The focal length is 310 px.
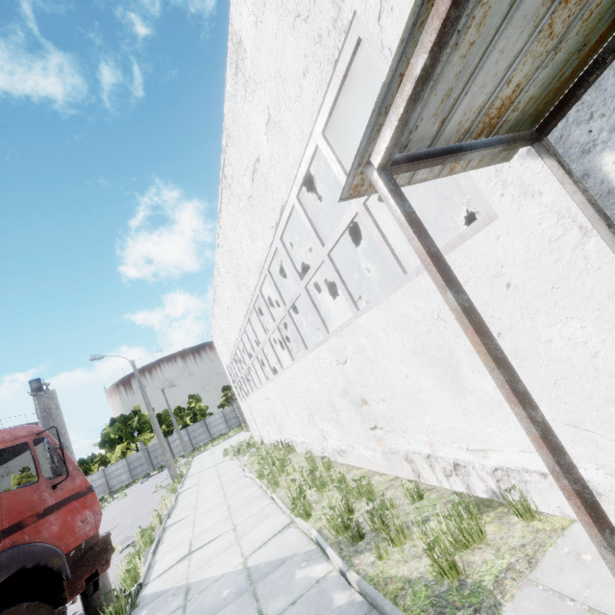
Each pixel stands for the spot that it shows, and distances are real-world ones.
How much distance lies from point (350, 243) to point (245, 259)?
741cm

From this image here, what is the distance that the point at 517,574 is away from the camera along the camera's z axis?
2.62m

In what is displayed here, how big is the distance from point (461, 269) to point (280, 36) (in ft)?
12.9

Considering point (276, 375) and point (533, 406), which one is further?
point (276, 375)

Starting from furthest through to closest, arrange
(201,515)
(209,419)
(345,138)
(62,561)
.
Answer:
(209,419) > (201,515) > (345,138) > (62,561)

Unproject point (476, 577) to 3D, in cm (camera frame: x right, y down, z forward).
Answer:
(153, 244, 278)

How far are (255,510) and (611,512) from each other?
274 inches

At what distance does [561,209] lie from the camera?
84.6 inches

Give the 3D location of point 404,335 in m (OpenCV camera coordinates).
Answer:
(1.27, 0.37, 4.04)

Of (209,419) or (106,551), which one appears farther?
(209,419)

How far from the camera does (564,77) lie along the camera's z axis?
1.72 m

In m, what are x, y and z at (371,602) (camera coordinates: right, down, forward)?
(0.63, 2.91, 3.03)

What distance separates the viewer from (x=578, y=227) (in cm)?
210

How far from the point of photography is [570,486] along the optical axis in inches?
44.8

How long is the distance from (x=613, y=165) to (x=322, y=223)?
992cm

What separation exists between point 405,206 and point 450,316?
7.39 ft

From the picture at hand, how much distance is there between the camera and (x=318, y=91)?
3.85 meters

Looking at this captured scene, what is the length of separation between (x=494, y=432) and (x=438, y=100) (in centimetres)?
331

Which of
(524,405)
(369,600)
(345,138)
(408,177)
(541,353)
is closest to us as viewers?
(524,405)

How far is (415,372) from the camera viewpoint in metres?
4.09

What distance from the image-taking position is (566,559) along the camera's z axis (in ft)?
8.30

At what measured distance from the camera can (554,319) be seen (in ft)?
7.95

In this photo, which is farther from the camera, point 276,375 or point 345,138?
point 276,375
